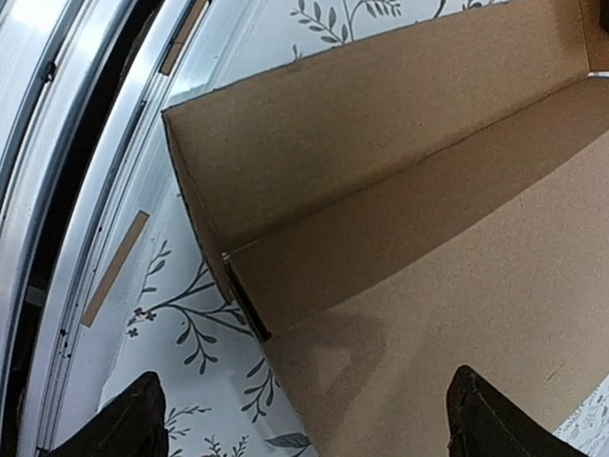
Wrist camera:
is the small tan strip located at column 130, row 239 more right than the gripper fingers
no
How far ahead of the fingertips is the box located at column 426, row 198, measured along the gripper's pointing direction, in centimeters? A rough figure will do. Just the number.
7
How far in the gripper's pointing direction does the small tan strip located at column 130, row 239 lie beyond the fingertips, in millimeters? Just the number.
73
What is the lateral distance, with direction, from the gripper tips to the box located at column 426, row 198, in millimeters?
right by 46
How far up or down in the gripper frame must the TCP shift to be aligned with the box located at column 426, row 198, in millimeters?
up by 20
